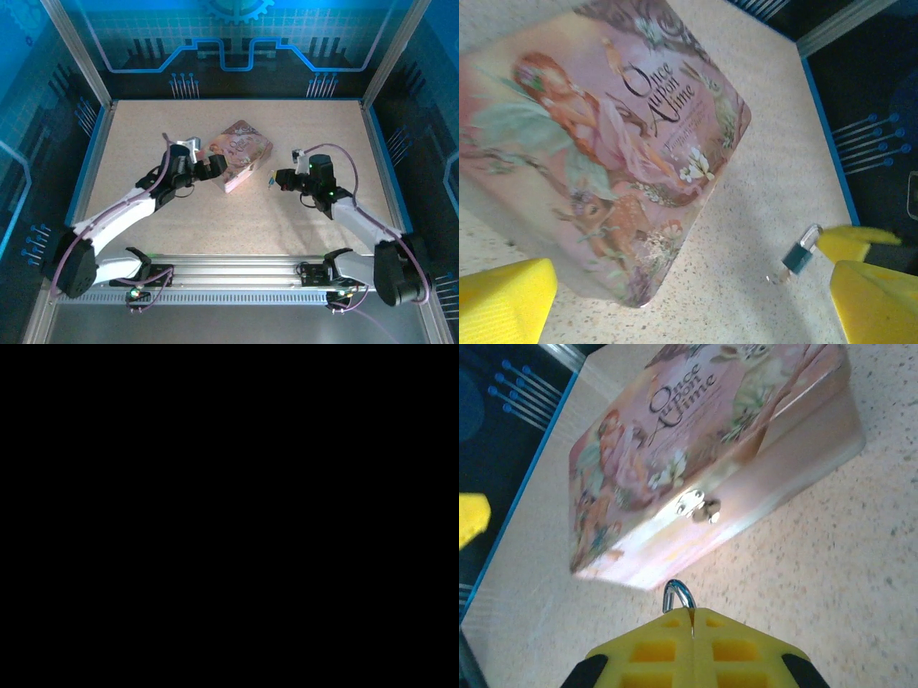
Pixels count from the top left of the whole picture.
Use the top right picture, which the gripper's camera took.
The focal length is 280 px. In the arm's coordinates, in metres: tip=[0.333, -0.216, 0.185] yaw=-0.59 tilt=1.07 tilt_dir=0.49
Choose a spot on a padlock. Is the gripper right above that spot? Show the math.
Padlock: pixel (798, 256)
Spot straight below the gripper: (587, 281)
Gap right in the picture ≈ 0.181 m
Gap up in the picture ≈ 0.026 m
Picture right, in the arm's axes = (cos(yaw), sin(yaw)) = (cos(-0.59), sin(-0.59)) = (0.831, -0.556)
Picture up, in the arm's axes = (-sin(yaw), cos(yaw)) = (0.556, 0.831)
Move = gap right · picture right + gap up · picture up = 0.181 · (0.831, -0.556) + 0.026 · (0.556, 0.831) = (0.165, -0.079) m
Target = tip + move = (0.333, -0.216) + (0.165, -0.079) = (0.498, -0.295) m
Distance to move = √(0.165² + (-0.079)²) = 0.183 m
Lined up (within 0.02 m)? 0.183 ≥ 0.02, so no
